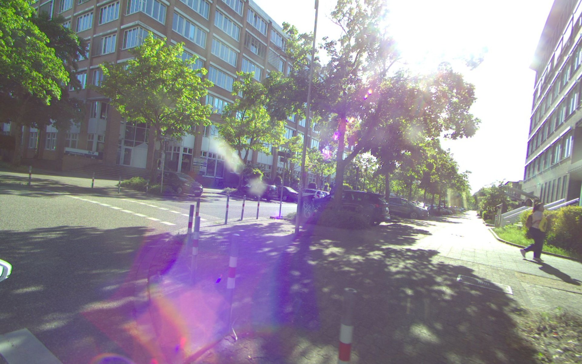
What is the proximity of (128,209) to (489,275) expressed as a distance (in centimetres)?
1058

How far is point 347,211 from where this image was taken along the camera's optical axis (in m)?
12.0

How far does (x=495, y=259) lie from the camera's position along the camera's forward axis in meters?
7.81

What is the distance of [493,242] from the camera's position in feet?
38.2

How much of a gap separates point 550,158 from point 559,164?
5.58 metres

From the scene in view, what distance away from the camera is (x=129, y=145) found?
1681 inches

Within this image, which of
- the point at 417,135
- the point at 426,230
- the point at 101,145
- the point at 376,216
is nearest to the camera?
the point at 417,135

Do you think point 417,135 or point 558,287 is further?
point 417,135

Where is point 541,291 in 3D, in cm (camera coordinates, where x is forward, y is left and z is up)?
(522, -435, -169)

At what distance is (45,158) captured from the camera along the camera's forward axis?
3796 centimetres

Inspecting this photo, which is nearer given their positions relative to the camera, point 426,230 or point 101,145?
point 426,230

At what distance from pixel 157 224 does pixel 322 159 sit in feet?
105

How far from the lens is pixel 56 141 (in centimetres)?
3749

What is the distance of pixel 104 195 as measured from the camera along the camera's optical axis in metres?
14.6

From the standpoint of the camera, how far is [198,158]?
34.0 m

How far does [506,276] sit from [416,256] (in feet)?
5.84

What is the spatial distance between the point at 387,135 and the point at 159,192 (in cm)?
1345

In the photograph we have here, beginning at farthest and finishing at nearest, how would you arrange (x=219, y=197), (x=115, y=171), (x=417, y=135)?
(x=115, y=171) → (x=219, y=197) → (x=417, y=135)

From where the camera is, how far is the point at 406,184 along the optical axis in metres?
27.1

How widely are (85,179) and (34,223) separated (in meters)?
17.7

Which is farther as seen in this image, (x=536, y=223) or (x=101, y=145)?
(x=101, y=145)

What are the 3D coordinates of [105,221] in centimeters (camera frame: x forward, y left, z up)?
(759, 473, -77)

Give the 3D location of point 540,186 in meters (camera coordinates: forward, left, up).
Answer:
(33.29, -27.65, 0.37)
